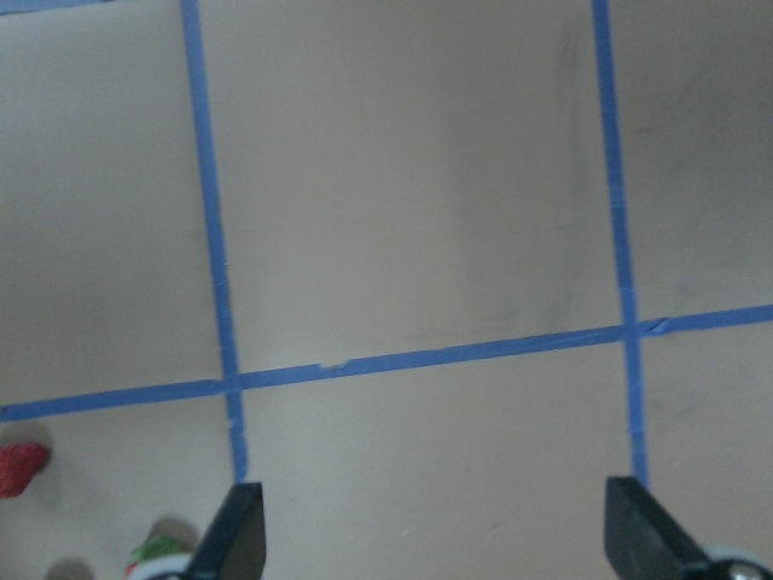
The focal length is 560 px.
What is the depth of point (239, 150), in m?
0.33
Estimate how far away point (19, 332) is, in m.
0.34
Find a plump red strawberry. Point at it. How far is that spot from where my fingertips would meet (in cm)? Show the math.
Where the fingertips would meet: pixel (430, 493), depth ≈ 16.0 cm
Plump red strawberry: pixel (22, 459), depth ≈ 31.9 cm
Forward = object depth − fingertip depth = 31.9 − 16.0 = 15.9 cm
Right of the fingertips ≈ -22.2 cm
Down from the fingertips ≈ 3.8 cm
Straight-line distance = √(forward² + right² + down²) = √(15.9² + (-22.2)² + 3.8²) = 27.6 cm
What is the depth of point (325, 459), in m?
0.34
